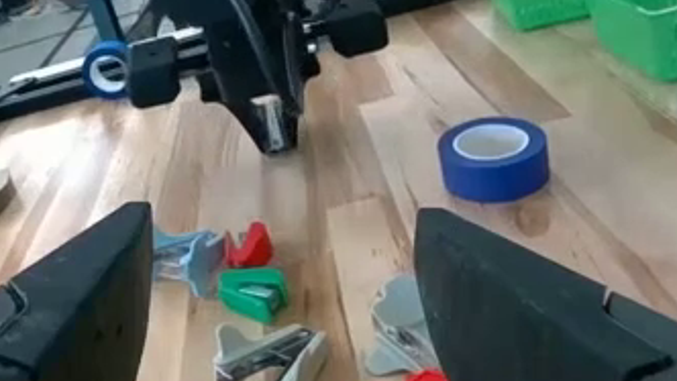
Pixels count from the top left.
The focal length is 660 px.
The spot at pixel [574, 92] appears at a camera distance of 19.4 in.
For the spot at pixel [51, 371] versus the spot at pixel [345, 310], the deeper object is the spot at pixel [345, 310].
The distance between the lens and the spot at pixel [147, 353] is 14.0 in.
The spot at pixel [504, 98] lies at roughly 20.1 in from the camera.
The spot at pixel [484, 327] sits 3.6 in from the camera.
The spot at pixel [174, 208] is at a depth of 18.8 in.
